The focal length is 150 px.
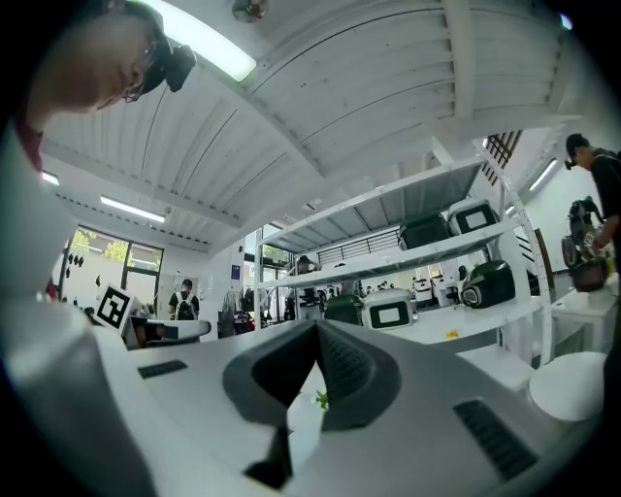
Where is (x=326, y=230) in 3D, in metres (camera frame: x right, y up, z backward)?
(0.105, 0.143, -1.330)

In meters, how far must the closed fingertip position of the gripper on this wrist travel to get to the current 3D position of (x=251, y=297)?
5.067

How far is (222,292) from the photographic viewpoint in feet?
12.112

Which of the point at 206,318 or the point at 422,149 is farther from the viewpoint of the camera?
the point at 206,318

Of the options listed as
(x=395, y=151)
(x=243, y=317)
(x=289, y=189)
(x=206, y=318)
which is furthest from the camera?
(x=206, y=318)

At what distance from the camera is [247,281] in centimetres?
461.4

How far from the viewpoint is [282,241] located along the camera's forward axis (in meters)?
1.463

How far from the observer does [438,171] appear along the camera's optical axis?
2.151 ft

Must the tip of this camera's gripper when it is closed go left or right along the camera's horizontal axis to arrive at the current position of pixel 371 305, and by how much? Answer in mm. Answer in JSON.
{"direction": "right", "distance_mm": 366}

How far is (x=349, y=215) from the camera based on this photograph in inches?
44.06

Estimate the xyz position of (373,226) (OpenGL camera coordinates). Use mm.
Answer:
(554, 186, -1336)

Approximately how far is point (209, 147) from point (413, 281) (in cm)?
703.4

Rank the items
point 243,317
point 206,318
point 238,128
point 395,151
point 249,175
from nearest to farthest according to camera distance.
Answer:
point 238,128, point 395,151, point 243,317, point 249,175, point 206,318

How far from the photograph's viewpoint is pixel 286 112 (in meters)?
1.134

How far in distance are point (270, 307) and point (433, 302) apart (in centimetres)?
623.7

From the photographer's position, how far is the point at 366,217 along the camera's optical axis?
3.811 ft

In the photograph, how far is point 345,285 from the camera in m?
2.831

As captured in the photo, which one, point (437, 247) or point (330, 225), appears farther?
point (330, 225)

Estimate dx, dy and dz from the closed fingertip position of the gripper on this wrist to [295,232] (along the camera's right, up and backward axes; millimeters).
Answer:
(-168, 175, -1187)

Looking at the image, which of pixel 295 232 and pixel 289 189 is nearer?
pixel 295 232

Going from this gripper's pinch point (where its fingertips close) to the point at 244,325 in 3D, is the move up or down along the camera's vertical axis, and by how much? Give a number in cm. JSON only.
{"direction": "down", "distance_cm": 94.6}

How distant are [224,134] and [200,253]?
3.535 metres

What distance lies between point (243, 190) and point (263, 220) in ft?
2.092

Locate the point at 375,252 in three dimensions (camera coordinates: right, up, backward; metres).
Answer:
(2.884, -0.322, -6.618)

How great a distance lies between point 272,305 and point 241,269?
174.7 cm

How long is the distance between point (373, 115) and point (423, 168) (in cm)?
243.9

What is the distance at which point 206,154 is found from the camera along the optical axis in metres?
1.376
